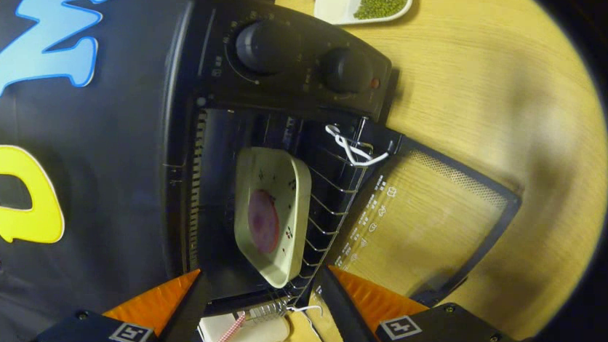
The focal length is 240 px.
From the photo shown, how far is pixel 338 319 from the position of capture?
0.340ft

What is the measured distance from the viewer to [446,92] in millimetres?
162

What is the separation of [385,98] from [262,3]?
159 millimetres

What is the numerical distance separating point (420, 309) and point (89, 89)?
504 millimetres

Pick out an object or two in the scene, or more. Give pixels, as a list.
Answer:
- wooden table (490, 92)
- black electric oven (294, 66)
- cream plate (273, 215)

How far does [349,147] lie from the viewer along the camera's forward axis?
18.5 centimetres

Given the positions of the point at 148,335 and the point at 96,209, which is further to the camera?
the point at 96,209

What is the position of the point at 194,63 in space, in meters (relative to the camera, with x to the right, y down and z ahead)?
(-0.055, -0.067, 0.102)

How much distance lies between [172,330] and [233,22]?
0.584 feet

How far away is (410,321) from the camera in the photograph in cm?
6.9

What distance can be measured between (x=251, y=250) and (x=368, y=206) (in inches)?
6.43

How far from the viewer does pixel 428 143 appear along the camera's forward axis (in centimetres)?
18.6

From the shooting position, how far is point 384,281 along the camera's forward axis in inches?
8.22

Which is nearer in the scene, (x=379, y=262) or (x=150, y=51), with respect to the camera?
(x=379, y=262)

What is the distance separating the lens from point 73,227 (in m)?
0.313

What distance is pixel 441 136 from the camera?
173 mm

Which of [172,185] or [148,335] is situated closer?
[148,335]

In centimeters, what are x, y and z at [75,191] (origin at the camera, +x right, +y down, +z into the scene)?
(-45.3, 4.3, 29.4)
